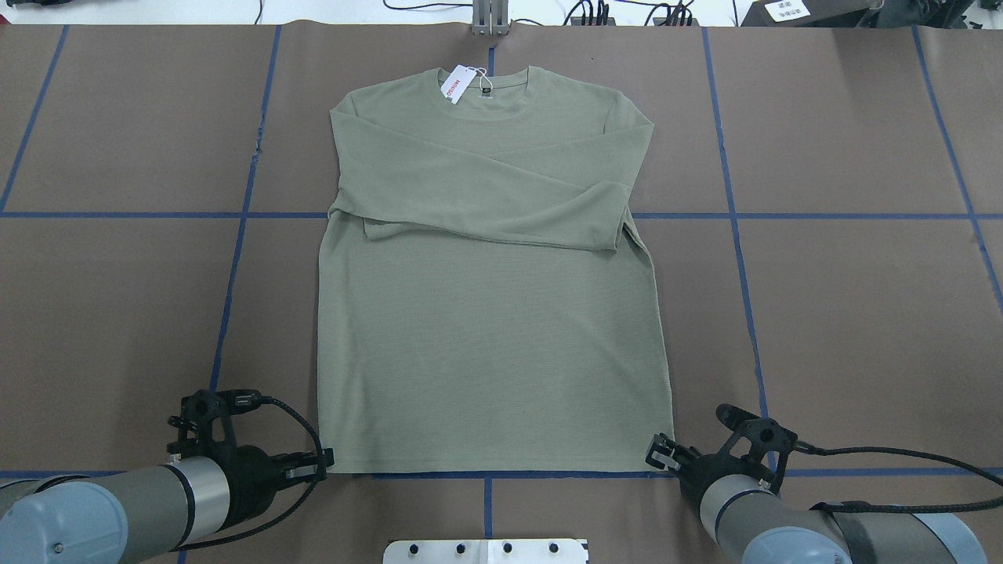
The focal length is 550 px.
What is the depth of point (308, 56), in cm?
100.3
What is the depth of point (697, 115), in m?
0.98
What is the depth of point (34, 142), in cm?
93.4
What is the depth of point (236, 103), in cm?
97.5
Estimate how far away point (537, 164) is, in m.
0.93
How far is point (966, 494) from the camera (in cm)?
75.9
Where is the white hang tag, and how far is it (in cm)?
(457, 83), 98.2 cm
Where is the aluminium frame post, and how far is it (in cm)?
(488, 16), 98.7 cm
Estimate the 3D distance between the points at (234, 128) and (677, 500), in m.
0.92
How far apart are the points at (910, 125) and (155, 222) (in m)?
1.31
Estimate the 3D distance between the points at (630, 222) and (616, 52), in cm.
36.3
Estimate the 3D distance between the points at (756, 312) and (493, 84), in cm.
59.0
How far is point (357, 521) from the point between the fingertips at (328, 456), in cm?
11.1
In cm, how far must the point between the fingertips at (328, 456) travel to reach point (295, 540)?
13.6
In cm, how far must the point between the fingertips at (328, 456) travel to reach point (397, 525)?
13.7
